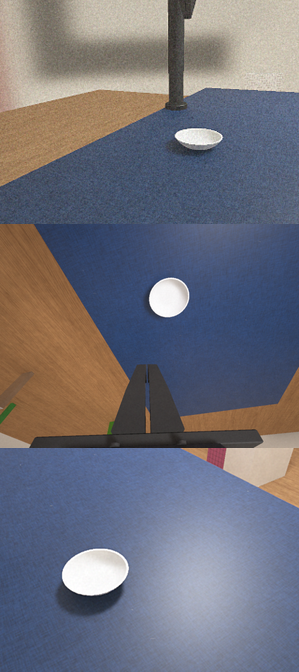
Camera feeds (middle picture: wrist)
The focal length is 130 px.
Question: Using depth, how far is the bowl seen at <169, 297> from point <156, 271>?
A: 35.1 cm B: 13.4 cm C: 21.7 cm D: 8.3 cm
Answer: D

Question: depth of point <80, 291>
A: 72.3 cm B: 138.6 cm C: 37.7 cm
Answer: C

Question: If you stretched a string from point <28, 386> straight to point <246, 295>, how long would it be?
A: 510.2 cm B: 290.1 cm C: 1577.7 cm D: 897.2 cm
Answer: B

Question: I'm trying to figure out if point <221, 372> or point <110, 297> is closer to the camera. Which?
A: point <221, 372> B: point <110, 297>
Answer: B

